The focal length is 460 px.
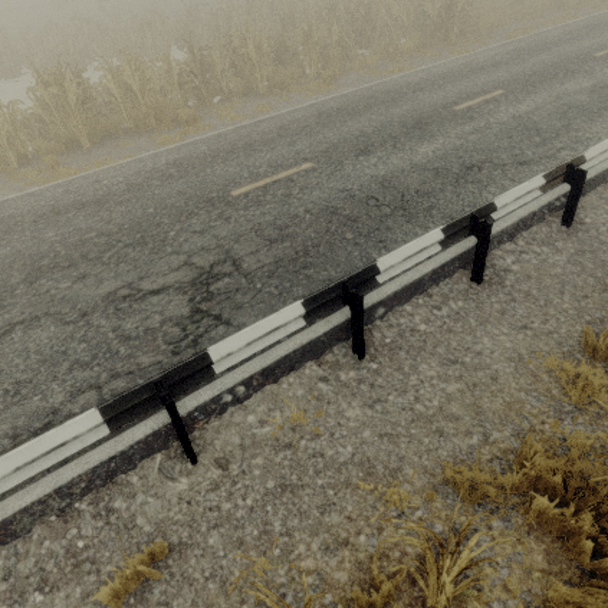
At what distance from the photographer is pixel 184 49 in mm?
23420

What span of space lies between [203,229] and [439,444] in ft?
15.5

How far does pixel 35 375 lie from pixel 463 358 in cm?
466

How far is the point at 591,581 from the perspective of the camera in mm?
3200

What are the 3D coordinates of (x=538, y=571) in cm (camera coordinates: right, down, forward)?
(168, 192, 339)

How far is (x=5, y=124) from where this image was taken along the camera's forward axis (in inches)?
422

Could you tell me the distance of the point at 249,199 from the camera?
779cm

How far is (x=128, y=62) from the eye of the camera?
1137cm

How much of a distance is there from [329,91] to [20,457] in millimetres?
12651

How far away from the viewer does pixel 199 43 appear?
21704mm

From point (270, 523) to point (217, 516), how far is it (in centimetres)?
46

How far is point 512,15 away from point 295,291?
21379mm

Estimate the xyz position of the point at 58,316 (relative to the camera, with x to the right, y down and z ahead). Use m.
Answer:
(-3.09, 0.16, 5.73)

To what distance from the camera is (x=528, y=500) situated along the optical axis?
370 cm

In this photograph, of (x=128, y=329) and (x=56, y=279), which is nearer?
(x=128, y=329)

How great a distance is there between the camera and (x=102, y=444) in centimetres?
433

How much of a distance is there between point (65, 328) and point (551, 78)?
1246cm

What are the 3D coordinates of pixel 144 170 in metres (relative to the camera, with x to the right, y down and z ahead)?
(-3.31, -2.78, 9.41)

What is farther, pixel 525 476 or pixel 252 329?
pixel 252 329

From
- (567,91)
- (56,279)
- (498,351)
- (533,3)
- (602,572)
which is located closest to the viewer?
(602,572)

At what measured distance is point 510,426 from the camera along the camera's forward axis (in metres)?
4.31

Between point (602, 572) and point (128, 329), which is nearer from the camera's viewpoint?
point (602, 572)

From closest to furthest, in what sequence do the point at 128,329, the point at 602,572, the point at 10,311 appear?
the point at 602,572, the point at 128,329, the point at 10,311
